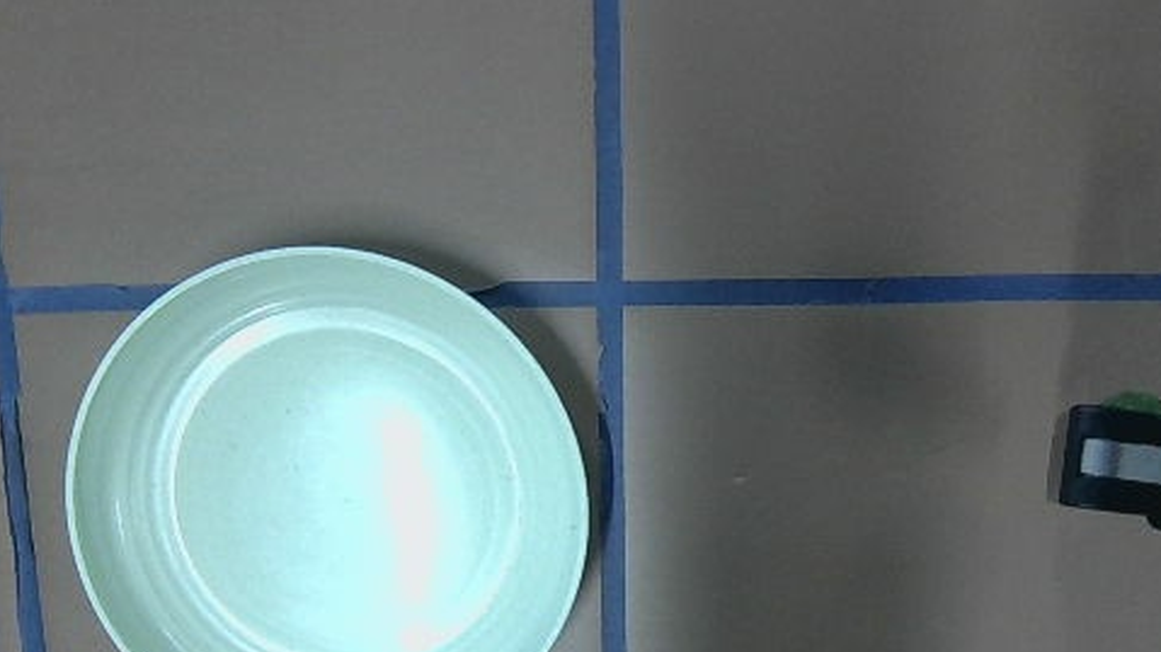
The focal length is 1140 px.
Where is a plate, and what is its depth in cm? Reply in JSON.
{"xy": [328, 505], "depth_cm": 44.3}
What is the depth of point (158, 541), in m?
0.441
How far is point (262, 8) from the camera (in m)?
0.415
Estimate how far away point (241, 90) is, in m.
0.421
